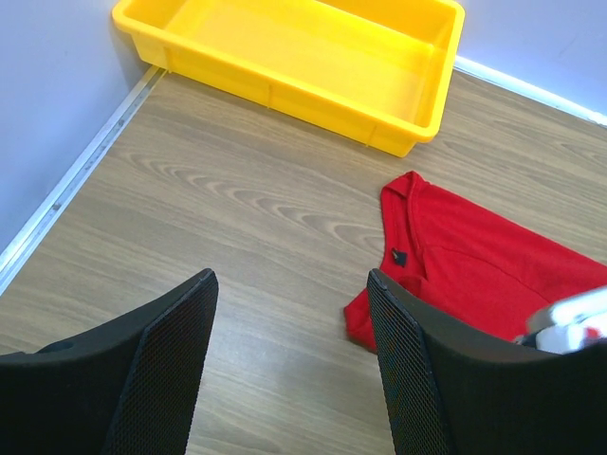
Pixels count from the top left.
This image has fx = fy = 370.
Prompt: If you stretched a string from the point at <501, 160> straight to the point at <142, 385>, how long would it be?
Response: They're about 0.498 m apart.

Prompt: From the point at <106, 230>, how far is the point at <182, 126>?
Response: 0.144 m or so.

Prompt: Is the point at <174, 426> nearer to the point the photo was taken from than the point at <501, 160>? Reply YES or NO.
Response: YES

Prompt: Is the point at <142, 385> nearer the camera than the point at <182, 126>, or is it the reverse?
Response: The point at <142, 385> is nearer the lens.

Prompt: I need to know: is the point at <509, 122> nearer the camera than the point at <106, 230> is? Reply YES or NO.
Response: NO

